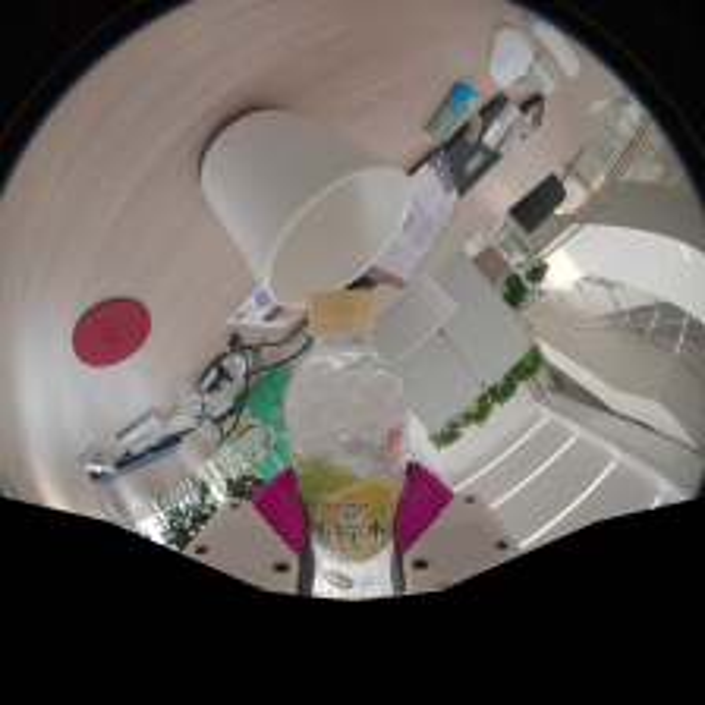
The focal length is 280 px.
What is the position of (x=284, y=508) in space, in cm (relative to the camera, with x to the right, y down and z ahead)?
(-2.9, 6.8, 10.3)

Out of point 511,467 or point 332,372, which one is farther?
point 511,467

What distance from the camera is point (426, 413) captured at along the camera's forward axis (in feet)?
9.344

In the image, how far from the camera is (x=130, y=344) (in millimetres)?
204

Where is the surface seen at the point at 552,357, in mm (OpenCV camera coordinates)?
(5292, 164, 5886)

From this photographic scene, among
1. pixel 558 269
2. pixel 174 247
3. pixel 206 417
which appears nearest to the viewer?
pixel 174 247

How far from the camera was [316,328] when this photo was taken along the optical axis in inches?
4.47

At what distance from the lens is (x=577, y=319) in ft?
14.167

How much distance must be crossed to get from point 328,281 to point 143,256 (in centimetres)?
14.4

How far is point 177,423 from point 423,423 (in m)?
2.743

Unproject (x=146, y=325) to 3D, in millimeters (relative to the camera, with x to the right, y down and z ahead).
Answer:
(-196, -24, 206)

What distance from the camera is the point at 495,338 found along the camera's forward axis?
2638 millimetres

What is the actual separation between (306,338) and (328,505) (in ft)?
1.551

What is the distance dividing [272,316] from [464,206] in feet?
1.533

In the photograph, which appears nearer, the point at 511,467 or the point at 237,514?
the point at 237,514

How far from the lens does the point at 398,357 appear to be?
974 millimetres

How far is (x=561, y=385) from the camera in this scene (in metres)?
6.417

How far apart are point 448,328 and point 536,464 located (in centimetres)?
592.4

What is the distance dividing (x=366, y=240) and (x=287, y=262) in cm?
4.7

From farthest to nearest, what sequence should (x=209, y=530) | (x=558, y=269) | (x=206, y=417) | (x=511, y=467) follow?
(x=511, y=467) > (x=558, y=269) > (x=206, y=417) > (x=209, y=530)

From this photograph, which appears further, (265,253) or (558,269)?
(558,269)

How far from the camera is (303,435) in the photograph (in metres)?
0.106

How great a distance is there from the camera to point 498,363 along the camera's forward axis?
2.646 meters
